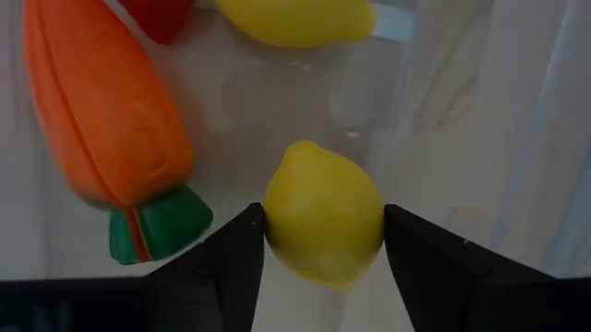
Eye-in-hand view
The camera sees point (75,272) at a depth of 0.131 meters.
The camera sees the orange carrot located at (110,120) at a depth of 0.085 meters.
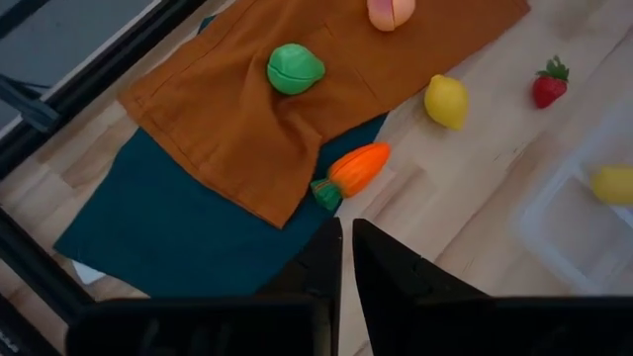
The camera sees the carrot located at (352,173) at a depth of 0.313 meters.
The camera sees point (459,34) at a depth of 0.378 meters.
